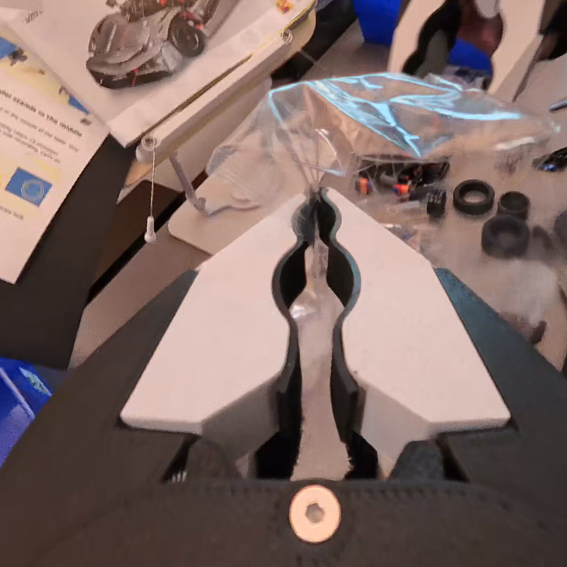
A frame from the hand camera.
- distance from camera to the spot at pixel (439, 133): 13.0 centimeters.
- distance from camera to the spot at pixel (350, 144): 12.4 centimeters.
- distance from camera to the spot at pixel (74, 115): 37.0 centimeters.
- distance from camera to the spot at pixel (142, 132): 36.5 centimeters.
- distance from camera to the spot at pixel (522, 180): 42.5 centimeters.
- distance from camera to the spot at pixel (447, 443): 6.2 centimeters.
